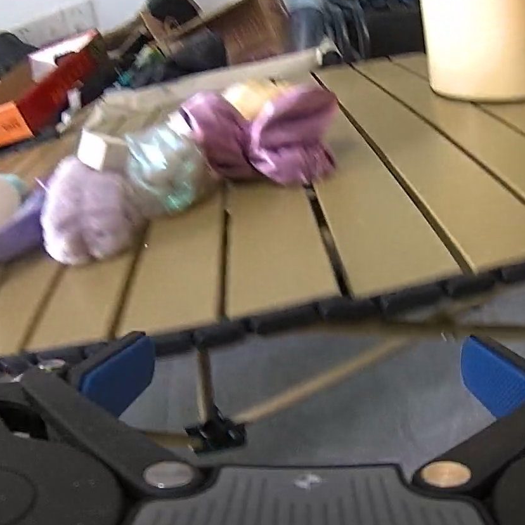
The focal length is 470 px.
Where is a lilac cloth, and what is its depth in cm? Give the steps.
Location: (281, 144)
Edge pixels: (197, 142), (324, 133)
Apparent size = √((324 - 197)² + (142 - 133)²) = 127 px
True size ≈ 9.2 cm
Depth = focal length × true size / apparent size = 470 × 9.2 / 127 = 34.0 cm
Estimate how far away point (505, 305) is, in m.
0.884
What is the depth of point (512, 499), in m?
0.049
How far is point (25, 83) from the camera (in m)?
0.952
